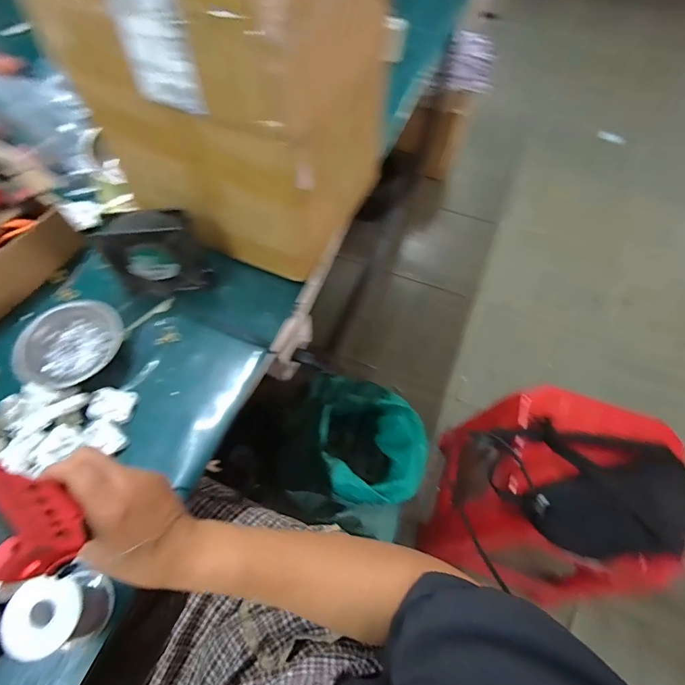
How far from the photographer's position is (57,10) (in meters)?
0.437

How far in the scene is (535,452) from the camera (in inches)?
28.12

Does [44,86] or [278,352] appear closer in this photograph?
[278,352]

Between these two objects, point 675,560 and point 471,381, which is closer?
point 675,560

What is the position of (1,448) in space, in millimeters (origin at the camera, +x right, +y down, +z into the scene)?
(-416, 129, 463)

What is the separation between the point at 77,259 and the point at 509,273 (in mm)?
1329

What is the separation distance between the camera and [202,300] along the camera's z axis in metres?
0.584

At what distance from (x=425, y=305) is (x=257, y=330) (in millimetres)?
1051

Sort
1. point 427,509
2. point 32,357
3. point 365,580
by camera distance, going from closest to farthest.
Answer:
point 365,580 < point 32,357 < point 427,509

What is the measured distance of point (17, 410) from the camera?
18.44 inches

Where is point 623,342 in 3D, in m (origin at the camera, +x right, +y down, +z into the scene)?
(0.933, 0.003, 1.408)

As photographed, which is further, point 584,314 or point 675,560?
point 584,314

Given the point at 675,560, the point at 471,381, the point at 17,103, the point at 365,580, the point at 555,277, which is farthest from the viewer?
the point at 555,277

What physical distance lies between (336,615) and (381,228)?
4.979ft

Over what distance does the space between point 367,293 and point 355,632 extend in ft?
4.288

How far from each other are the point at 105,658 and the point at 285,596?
0.344 m

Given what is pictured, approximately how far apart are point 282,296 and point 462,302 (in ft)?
3.386

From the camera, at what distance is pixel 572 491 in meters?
0.676

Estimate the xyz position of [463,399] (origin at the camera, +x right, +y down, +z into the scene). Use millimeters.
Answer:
(379, 183, 1292)

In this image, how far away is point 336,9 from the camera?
0.390 metres

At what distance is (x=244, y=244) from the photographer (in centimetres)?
57.6

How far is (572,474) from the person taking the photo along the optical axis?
0.681m

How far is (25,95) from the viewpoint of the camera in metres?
0.741
